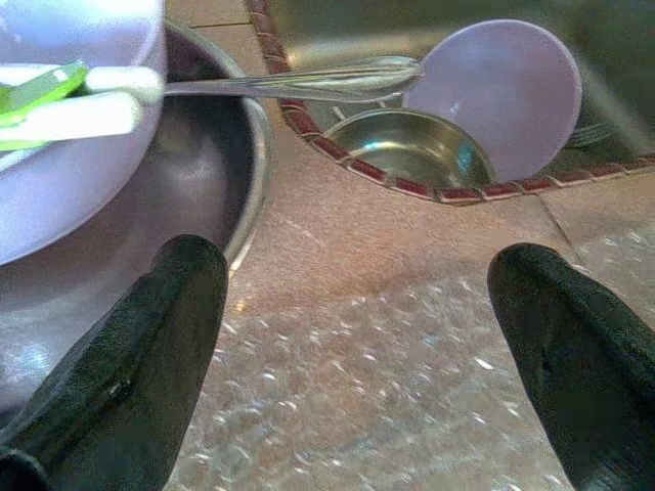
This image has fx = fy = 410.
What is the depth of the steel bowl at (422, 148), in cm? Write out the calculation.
True span: about 13.9 cm
Endpoints: (336, 125), (491, 167)
Apparent span = sqrt((491 - 336)^2 + (167 - 125)^2) = 161 px
Depth = focal length * true span / apparent span = 410 * 13.9 / 161 = 35.4 cm
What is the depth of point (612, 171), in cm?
20.7
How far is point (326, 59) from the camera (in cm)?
42.5
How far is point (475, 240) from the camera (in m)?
0.174
